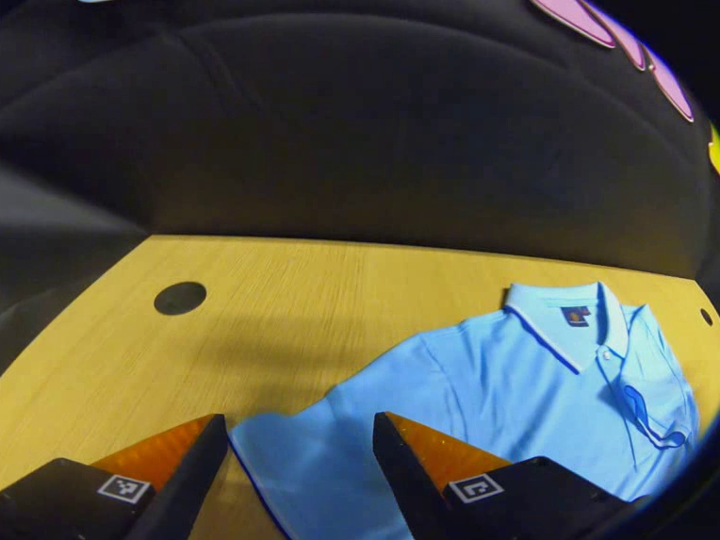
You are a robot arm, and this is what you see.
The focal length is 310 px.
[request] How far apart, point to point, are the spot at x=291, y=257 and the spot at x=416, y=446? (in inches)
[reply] 9.8 in
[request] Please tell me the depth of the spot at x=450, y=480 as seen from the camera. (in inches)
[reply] 3.1 in
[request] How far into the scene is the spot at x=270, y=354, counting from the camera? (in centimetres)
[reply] 20.4 cm
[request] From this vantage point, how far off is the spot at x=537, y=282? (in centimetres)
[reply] 31.0 cm
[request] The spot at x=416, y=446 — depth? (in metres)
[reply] 0.107 m
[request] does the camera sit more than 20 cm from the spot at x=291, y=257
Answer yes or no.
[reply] yes
